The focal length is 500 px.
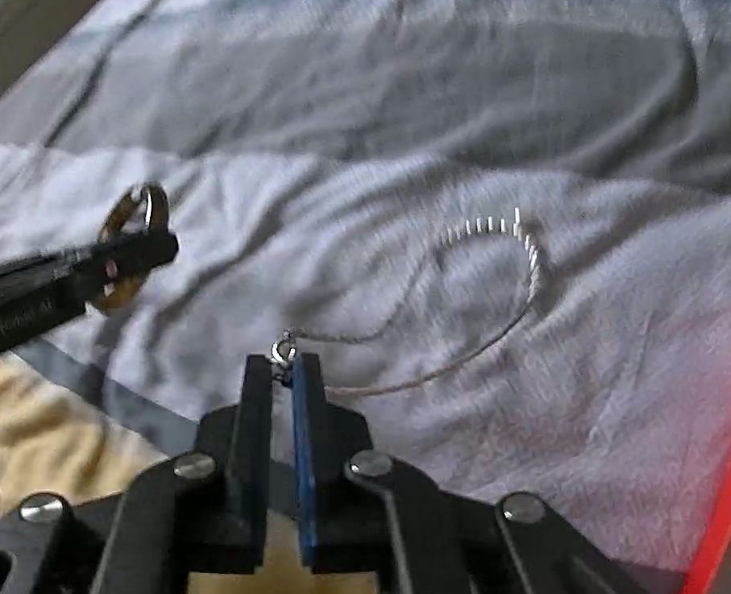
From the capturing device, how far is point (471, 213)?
253mm

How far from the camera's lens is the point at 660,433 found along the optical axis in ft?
0.573

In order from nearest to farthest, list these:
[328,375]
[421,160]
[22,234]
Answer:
[328,375] → [421,160] → [22,234]

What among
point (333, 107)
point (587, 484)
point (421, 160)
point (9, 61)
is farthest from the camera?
point (9, 61)

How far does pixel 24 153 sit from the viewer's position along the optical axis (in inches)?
18.05

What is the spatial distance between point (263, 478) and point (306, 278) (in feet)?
0.597

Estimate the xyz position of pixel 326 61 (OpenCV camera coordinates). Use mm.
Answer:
(-27, -187, 363)

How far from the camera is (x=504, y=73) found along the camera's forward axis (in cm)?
29.7

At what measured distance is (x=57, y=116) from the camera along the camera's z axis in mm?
481

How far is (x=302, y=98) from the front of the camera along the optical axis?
0.346 meters

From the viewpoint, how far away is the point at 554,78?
0.926 feet

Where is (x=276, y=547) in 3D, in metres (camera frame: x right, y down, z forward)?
(-0.035, 0.111, 0.195)

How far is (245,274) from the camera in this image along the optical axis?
275mm

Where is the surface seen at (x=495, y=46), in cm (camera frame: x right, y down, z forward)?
(9.9, -17.4, 31.4)

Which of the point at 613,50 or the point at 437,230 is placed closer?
the point at 437,230

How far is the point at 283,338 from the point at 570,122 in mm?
203

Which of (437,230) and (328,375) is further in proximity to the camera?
(437,230)

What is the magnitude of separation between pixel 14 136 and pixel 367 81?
0.496m

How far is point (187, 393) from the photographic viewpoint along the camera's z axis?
0.251 metres

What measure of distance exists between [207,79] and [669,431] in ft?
1.443

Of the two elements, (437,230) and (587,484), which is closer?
(587,484)

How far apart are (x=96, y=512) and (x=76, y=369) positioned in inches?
10.02

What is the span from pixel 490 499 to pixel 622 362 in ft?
0.262
